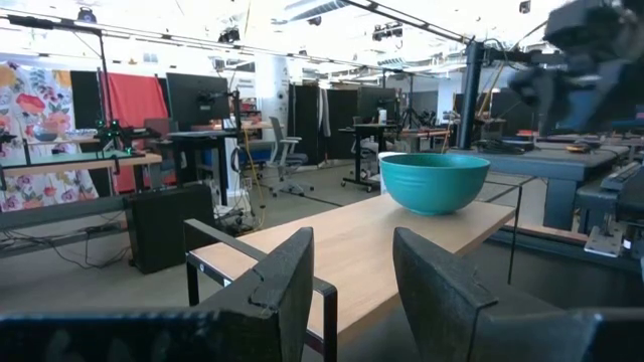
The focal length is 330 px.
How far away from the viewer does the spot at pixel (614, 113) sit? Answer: 0.33 m
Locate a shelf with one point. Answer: (372, 241)
